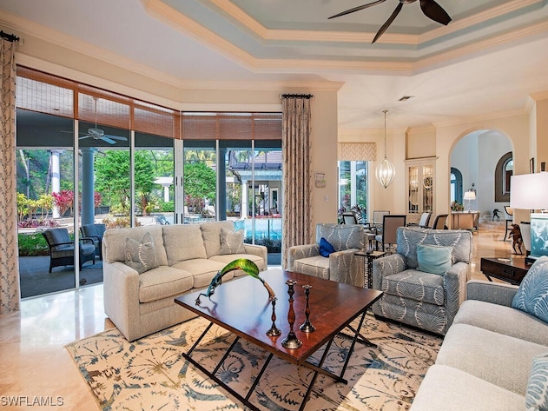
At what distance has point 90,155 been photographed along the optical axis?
4.14m

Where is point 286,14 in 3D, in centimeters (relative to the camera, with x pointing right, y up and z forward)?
(15, 241, 346)

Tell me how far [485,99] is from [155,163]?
6.74 m

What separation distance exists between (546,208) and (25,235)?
5.75 m

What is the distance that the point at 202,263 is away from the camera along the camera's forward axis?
3347mm

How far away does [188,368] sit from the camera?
6.84ft

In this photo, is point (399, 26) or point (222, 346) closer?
point (222, 346)

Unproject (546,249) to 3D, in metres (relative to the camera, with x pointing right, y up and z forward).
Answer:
(2.37, -0.38, 2.40)

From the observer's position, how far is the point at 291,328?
5.22 ft

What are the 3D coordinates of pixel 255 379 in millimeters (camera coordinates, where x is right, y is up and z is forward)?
(-123, -1171, 1866)

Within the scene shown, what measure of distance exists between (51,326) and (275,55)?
14.6 ft

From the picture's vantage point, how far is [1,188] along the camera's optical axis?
3126mm

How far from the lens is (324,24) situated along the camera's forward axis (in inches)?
145

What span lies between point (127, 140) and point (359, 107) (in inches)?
190

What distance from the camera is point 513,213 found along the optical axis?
6.22 meters

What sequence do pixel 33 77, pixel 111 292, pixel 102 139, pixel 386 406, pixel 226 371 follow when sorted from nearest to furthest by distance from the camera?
pixel 386 406
pixel 226 371
pixel 111 292
pixel 33 77
pixel 102 139

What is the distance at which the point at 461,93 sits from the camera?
543cm

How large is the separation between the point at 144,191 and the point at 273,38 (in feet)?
10.4

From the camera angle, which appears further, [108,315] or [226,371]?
[108,315]

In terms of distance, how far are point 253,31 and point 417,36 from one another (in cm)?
236

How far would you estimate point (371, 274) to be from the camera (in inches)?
134

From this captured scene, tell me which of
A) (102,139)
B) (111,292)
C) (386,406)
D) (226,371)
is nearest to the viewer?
(386,406)

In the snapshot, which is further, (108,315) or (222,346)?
(108,315)
